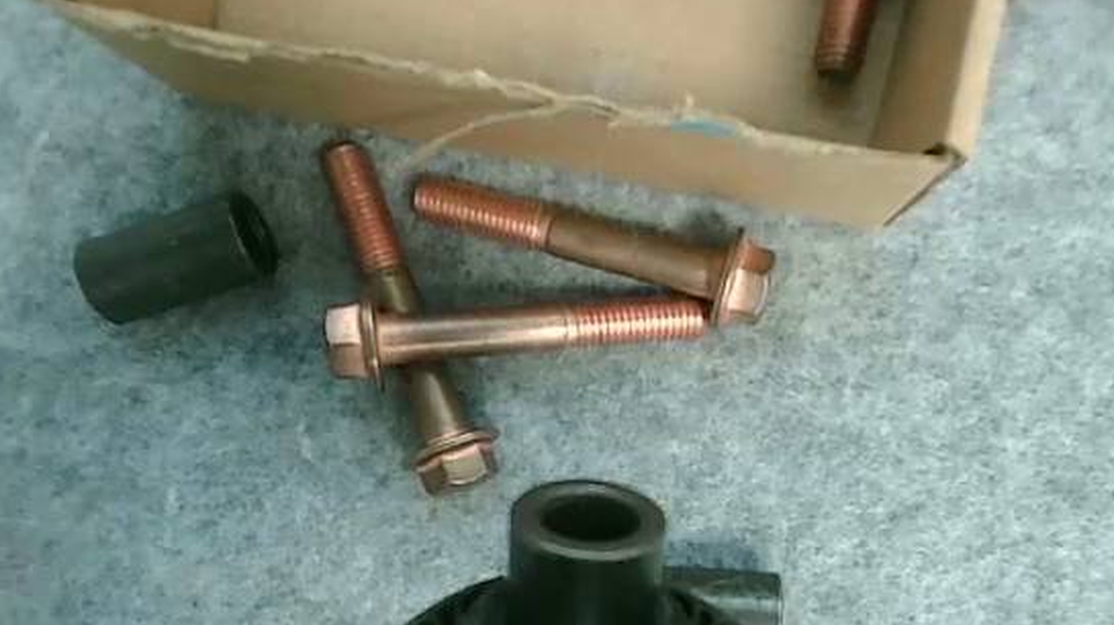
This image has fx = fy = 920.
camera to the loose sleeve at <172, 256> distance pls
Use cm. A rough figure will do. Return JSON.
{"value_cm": 18}

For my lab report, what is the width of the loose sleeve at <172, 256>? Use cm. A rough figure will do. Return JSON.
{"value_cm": 2}

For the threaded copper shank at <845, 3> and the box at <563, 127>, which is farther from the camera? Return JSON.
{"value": "threaded copper shank"}

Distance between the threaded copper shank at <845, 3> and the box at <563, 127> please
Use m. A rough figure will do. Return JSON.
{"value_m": 0.07}

